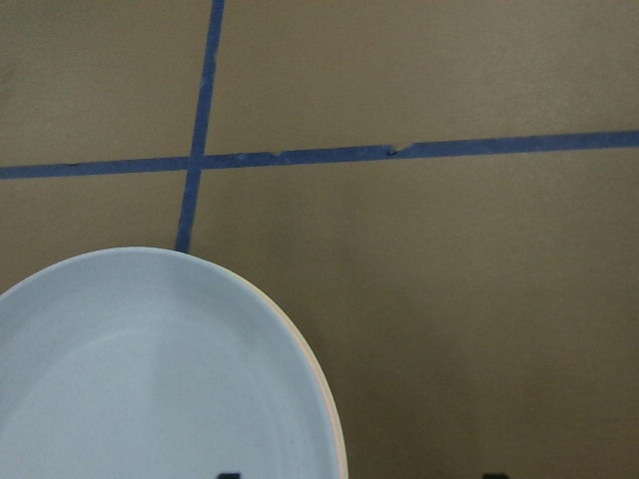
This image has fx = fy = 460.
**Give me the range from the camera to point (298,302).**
The camera is 25.5 cm from point (298,302).

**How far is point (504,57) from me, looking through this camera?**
27.6 cm.

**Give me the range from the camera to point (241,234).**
Maybe 27.5 cm.

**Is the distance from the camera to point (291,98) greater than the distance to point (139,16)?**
no

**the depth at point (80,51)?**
The depth is 35.6 cm.

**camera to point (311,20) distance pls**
Close to 31.7 cm.

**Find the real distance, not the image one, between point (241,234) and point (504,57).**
Best guess: 19.0 cm.

